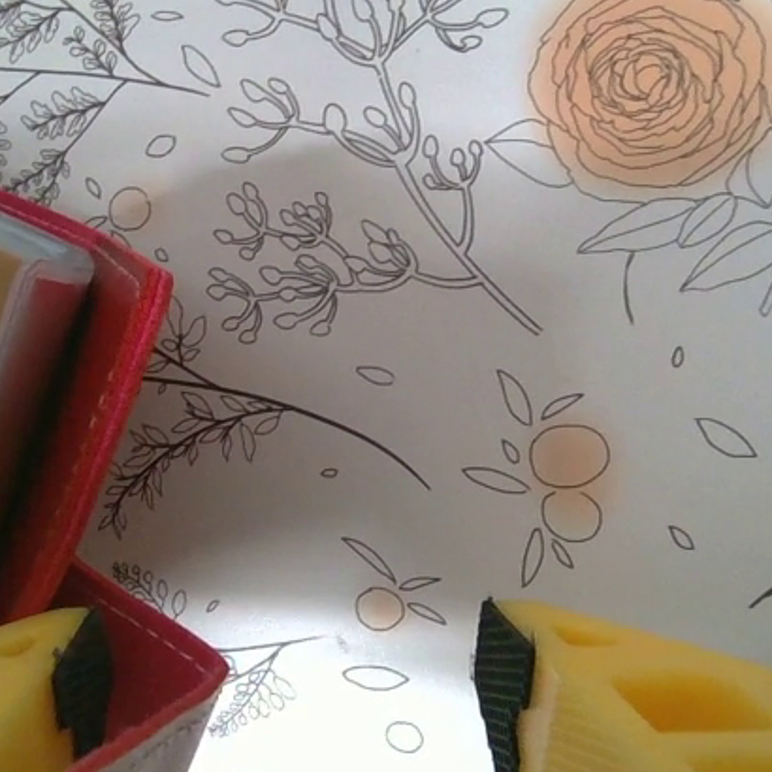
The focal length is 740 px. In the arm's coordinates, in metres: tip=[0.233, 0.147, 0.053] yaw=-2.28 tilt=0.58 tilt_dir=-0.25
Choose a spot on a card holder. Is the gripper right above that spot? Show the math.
Card holder: pixel (81, 396)
Where the gripper would land: (353, 570)
Gap right in the picture: about -0.035 m
Gap up in the picture: about 0.032 m
Picture right, in the arm's axes = (cos(yaw), sin(yaw)) = (cos(-2.28), sin(-2.28)) = (-0.651, -0.759)
Picture up, in the arm's axes = (-sin(yaw), cos(yaw)) = (0.759, -0.651)
Move = gap right * picture right + gap up * picture up = -0.035 * (-0.651, -0.759) + 0.032 * (0.759, -0.651) = (0.047, 0.006) m
Target = tip + move = (0.233, 0.147) + (0.047, 0.006) = (0.280, 0.153) m
Distance to move = sqrt(0.047^2 + 0.006^2) = 0.047 m
Lined up (within 0.02 m)? 0.047 >= 0.02, so no
